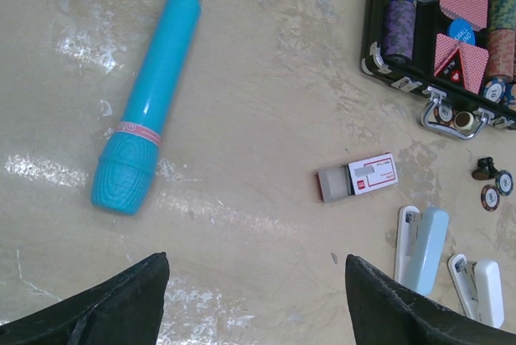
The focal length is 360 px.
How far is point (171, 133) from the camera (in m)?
0.34
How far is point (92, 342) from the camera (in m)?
0.08
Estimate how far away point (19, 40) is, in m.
0.29
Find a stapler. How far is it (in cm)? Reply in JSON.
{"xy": [476, 275], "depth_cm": 45.1}
